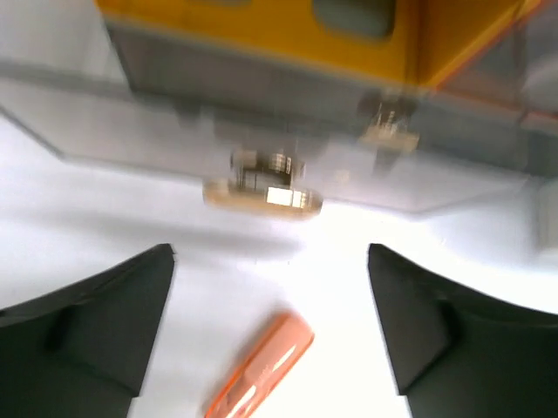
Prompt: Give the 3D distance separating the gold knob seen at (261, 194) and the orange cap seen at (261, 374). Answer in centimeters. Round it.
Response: 14

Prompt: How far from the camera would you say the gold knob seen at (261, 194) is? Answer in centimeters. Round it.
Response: 11

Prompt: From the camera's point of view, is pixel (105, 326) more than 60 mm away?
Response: Yes

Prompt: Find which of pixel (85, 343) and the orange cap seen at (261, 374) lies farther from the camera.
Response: orange cap seen at (261, 374)

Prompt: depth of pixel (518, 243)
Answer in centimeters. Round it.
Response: 27

